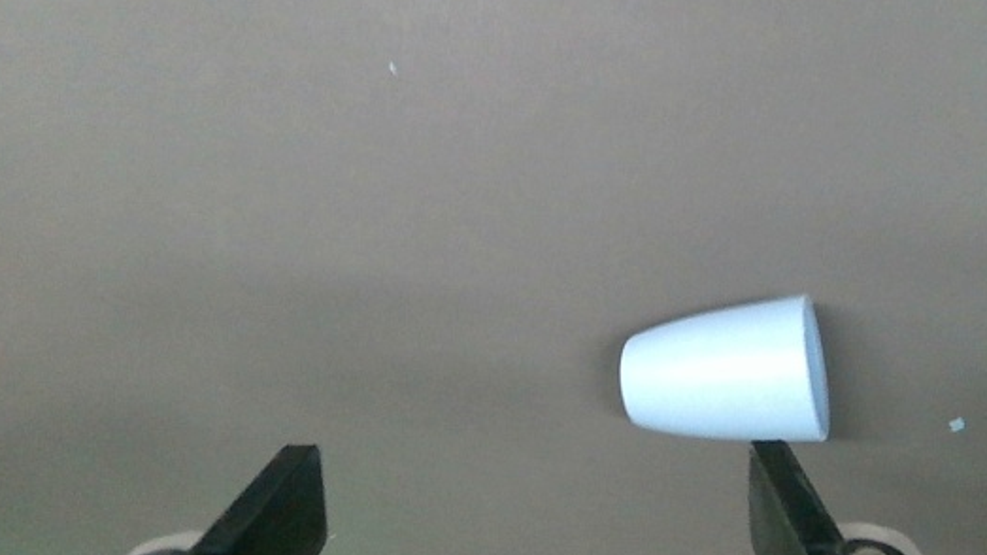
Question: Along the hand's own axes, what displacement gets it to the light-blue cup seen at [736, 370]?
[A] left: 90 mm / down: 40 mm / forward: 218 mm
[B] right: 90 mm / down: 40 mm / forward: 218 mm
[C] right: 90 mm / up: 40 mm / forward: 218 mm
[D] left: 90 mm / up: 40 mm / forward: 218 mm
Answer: B

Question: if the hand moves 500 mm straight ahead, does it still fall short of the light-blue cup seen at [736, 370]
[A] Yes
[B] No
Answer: B

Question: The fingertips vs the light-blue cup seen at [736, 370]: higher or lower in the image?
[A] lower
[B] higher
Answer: A

